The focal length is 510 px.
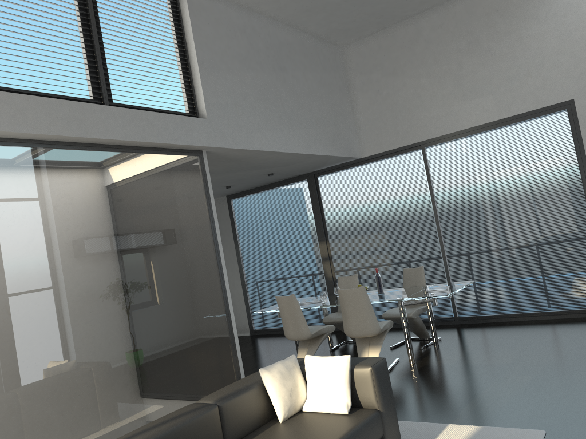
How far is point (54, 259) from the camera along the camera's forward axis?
392 centimetres

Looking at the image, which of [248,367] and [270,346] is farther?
[270,346]

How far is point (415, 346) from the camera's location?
21.0 ft

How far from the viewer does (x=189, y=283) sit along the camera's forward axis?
4.95 m

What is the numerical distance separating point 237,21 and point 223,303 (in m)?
3.34

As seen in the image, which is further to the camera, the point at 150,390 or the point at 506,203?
the point at 506,203

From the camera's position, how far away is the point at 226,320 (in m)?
5.27

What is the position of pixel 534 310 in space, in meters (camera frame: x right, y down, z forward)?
(3.18, 1.19, 6.68)

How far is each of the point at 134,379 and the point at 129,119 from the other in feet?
7.43

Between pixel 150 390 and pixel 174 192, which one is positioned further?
pixel 174 192

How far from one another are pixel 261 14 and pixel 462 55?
282cm

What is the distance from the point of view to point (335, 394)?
336cm

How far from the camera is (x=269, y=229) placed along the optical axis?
9222 mm

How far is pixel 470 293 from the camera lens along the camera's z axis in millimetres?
7153

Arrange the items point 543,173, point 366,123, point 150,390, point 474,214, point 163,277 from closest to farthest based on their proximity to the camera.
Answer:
point 150,390 → point 163,277 → point 543,173 → point 474,214 → point 366,123

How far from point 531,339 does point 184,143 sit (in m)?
4.39

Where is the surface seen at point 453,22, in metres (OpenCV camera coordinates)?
(2.23, -2.75, 7.06)

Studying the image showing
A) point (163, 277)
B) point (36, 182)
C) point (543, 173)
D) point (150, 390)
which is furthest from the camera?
point (543, 173)

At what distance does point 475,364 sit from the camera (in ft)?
17.1

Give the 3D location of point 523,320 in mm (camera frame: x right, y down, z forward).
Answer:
(3079, 1347, 6767)

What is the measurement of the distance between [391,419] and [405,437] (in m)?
0.43

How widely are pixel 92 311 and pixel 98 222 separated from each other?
744mm

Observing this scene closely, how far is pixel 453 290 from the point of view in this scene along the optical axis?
5537 millimetres
